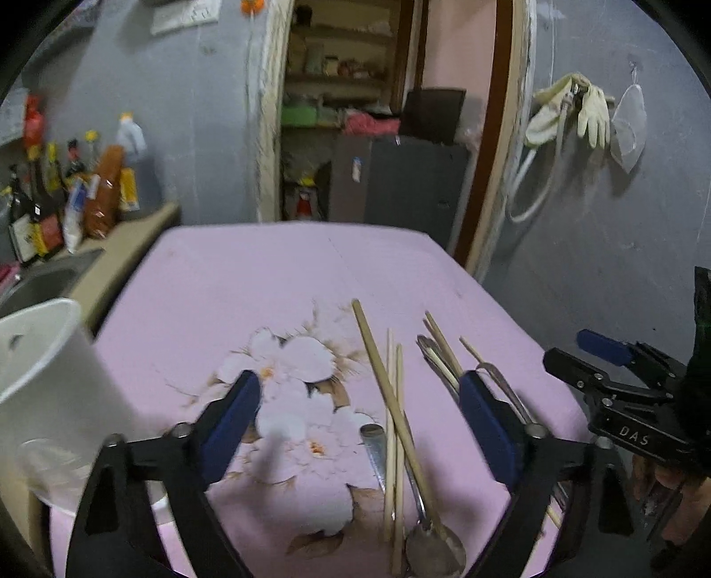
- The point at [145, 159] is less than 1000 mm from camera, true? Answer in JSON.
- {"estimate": true}
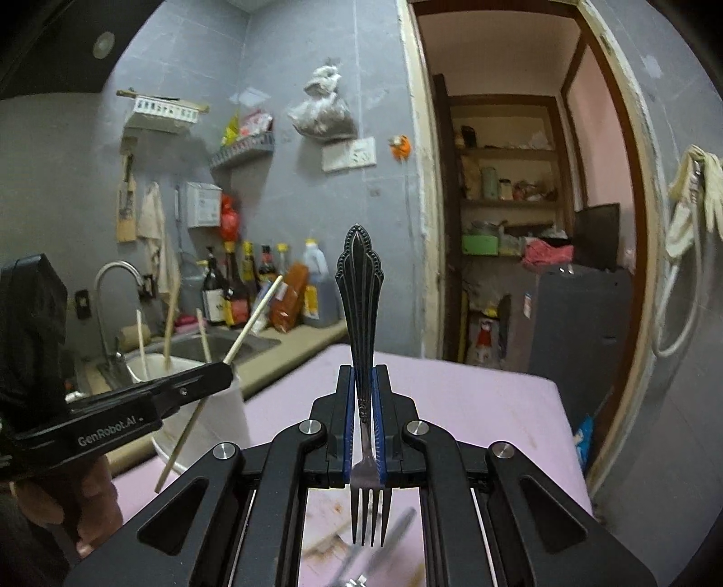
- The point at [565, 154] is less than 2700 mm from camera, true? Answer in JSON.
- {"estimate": true}
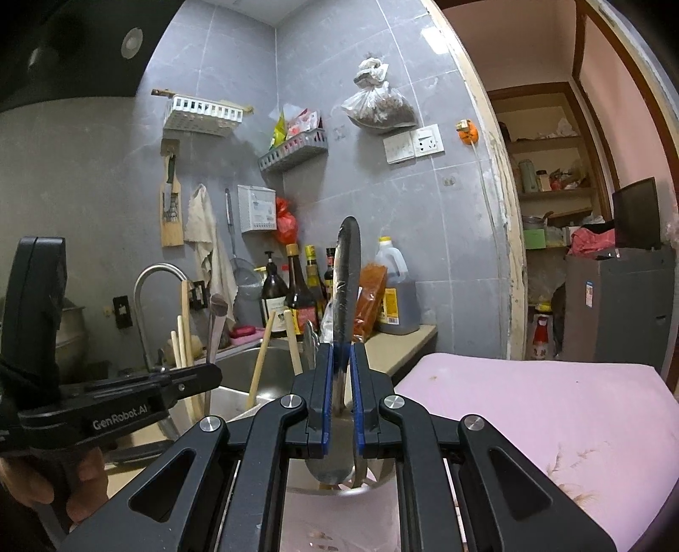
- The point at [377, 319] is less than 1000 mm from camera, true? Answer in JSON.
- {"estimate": true}
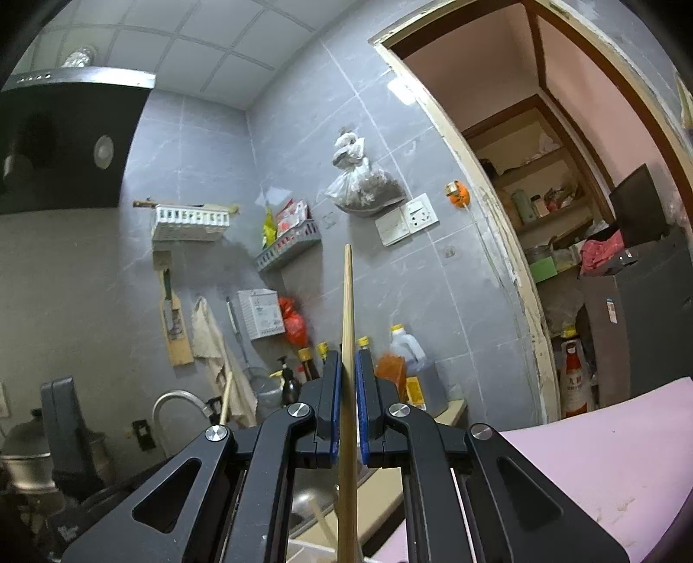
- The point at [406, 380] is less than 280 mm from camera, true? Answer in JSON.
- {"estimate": false}
